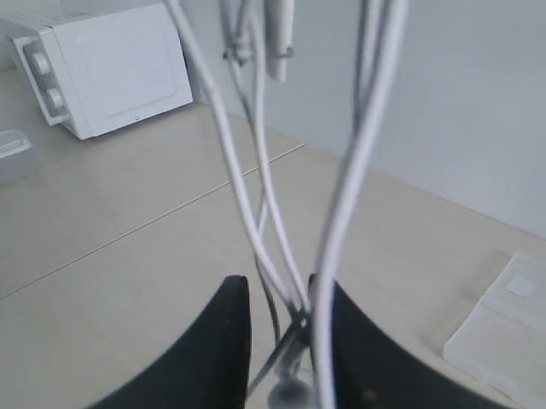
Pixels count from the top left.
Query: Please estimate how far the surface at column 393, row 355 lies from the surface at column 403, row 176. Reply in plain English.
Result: The distance of the surface at column 393, row 355 from the surface at column 403, row 176 is about 65.7 centimetres.
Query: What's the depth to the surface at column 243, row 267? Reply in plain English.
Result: The distance between the lens and the surface at column 243, row 267 is 57.4 centimetres.
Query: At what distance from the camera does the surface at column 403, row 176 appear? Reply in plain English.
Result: The surface at column 403, row 176 has a depth from the camera of 70.0 centimetres.
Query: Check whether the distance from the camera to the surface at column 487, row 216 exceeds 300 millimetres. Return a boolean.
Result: True
